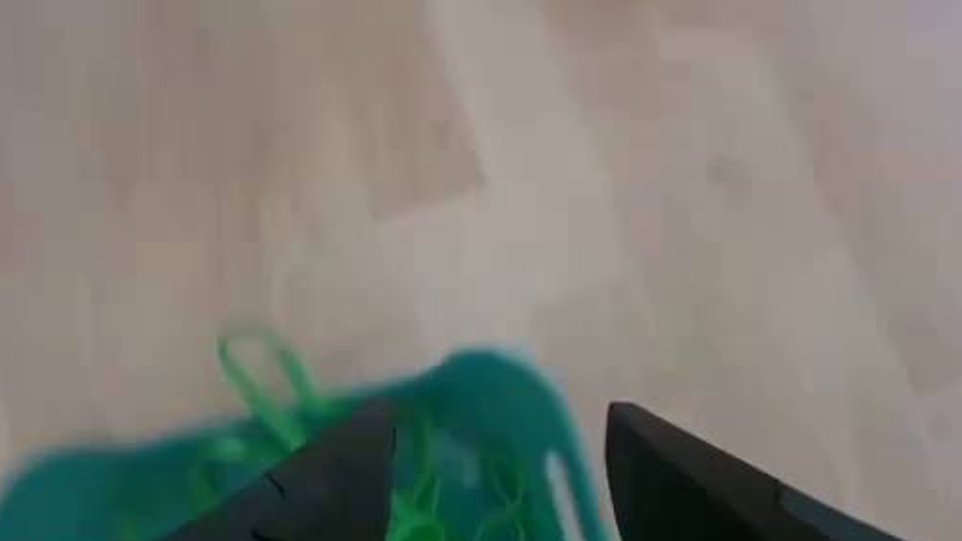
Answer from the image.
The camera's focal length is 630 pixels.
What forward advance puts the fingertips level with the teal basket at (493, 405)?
Roughly 9.1 cm.

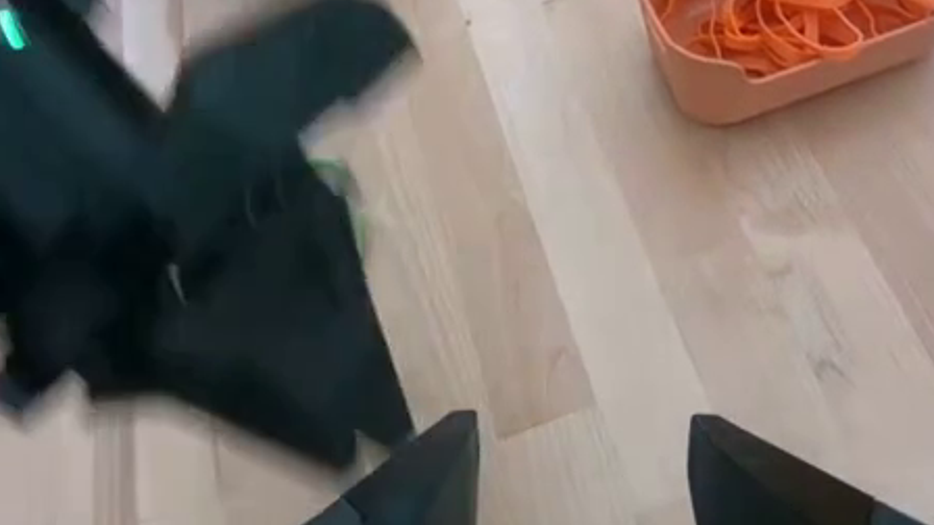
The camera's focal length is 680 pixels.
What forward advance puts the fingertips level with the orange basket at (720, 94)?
Roughly 23.8 cm.

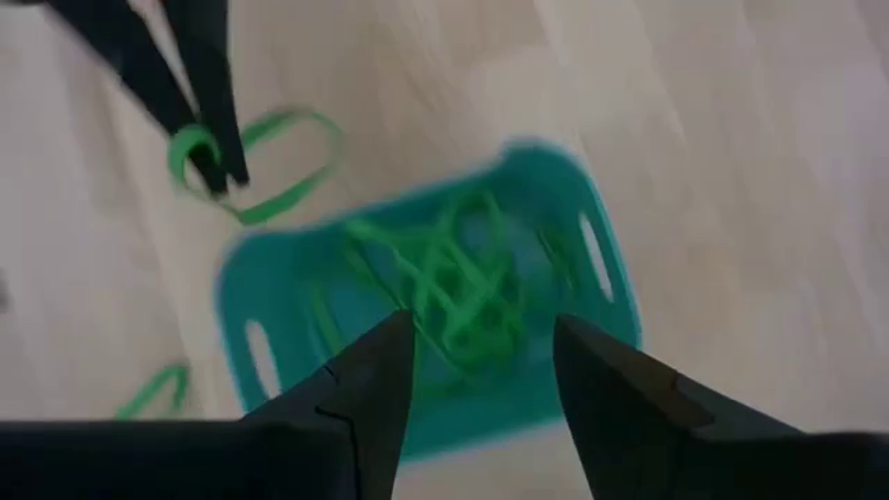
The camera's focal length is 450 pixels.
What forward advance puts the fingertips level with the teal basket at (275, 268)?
Roughly 9.4 cm.

